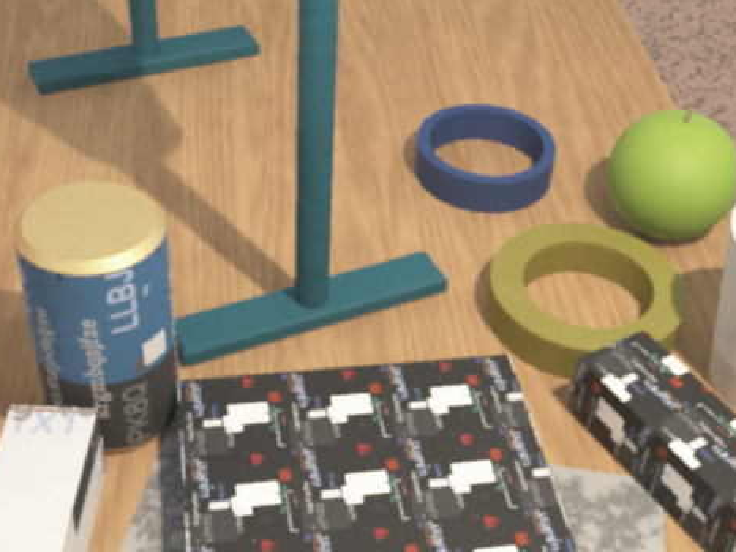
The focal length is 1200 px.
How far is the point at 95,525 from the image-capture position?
22.20 inches

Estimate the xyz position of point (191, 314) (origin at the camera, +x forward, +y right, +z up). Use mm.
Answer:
(660, -96, -21)

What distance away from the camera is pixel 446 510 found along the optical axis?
0.543 meters

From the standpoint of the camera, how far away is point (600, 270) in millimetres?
717

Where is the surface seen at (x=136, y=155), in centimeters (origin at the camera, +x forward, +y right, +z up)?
(79.1, -15.0, 7.8)

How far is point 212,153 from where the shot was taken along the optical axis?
2.616 feet

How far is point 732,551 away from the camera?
1.794ft

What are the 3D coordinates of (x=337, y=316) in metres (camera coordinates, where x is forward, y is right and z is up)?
(0.672, -0.017, -0.023)

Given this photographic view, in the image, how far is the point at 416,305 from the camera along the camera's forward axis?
693 mm

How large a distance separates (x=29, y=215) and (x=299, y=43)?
14.6cm

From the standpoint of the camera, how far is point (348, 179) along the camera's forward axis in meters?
0.784

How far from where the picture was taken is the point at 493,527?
0.537m

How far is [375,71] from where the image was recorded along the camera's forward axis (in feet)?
2.913
